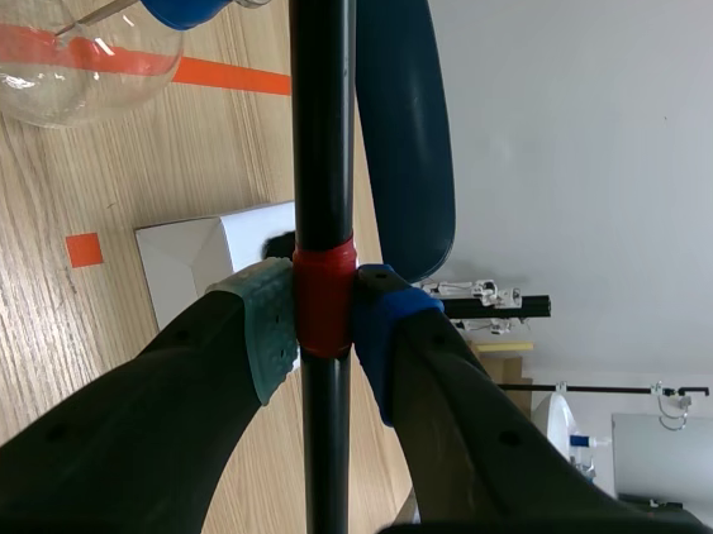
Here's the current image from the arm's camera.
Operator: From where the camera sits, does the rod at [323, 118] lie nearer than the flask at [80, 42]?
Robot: Yes.
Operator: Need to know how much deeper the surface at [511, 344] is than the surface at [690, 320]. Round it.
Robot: 47 centimetres.
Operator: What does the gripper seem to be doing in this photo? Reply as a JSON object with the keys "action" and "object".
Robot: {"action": "gripping", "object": "black rod with a red band"}
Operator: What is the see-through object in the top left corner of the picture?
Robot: A clear, rounded glass vessel
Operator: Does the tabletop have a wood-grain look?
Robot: Yes, the tabletop has a light wood-grain look.
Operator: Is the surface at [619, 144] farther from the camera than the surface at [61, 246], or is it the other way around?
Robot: The surface at [619, 144].
